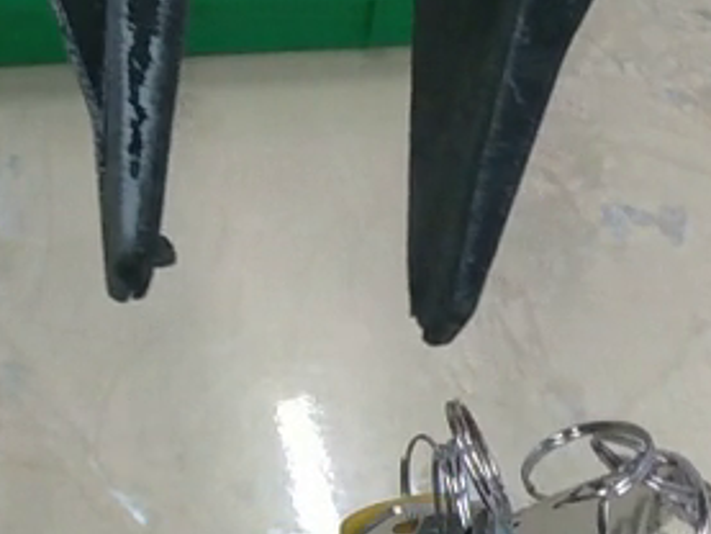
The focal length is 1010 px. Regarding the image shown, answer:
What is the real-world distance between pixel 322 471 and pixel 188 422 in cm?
7.0

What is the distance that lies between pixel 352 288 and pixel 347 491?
0.122 m

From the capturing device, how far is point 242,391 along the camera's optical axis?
0.520m

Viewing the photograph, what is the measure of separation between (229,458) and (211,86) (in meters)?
0.250

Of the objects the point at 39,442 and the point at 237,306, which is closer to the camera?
the point at 39,442

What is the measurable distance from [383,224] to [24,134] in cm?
20.8

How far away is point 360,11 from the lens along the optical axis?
645 mm

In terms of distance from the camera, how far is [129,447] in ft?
1.626

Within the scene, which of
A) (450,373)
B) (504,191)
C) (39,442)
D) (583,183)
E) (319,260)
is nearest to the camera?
(504,191)

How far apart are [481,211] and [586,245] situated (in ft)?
1.570

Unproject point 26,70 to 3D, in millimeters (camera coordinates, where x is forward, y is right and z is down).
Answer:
(637, -190, -112)

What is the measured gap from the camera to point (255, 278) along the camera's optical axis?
563 millimetres

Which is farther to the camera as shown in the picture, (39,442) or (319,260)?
(319,260)

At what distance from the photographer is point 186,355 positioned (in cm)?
52.9

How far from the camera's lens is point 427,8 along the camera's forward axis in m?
0.167

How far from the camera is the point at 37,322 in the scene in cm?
53.3

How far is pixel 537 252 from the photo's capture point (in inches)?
23.30

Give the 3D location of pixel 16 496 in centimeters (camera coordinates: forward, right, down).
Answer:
(47.6, -15.6, 10.7)

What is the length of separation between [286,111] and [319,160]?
0.042m

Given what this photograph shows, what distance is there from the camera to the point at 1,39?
615 millimetres

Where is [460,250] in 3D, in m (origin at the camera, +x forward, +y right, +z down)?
(0.137, 0.014, -0.002)

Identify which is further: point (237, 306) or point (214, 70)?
point (214, 70)

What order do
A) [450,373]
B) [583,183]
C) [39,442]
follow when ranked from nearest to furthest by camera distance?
[39,442] → [450,373] → [583,183]
